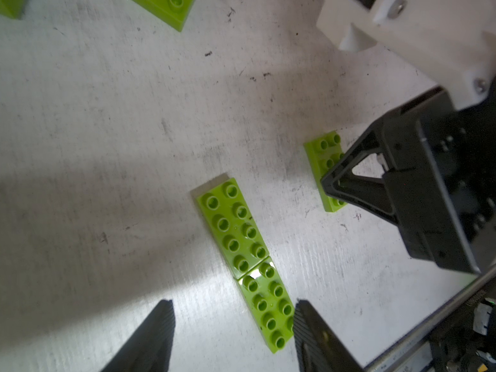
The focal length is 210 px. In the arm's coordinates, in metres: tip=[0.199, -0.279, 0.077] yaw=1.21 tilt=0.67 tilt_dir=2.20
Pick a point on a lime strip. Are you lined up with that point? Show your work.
Lime strip: pixel (244, 257)
Where the gripper would land if it went straight down: (198, 272)
Gap right in the image ≈ 0.031 m
Gap up in the image ≈ 0.009 m
Image right, in the arm's axes = (cos(yaw), sin(yaw)) = (cos(1.21), sin(1.21)) = (0.353, 0.936)
Image up, in the arm's axes = (-sin(yaw), cos(yaw)) = (-0.936, 0.353)
Move = gap right × image right + gap up × image up = 0.031 × (0.353, 0.936) + 0.009 × (-0.936, 0.353) = (0.003, 0.032) m
Goal = tip + move = (0.199, -0.279) + (0.003, 0.032) = (0.202, -0.247) m
Distance to move = √(0.003² + 0.032²) = 0.032 m
Lined up (within 0.02 m)? 0.032 ≥ 0.02, so no
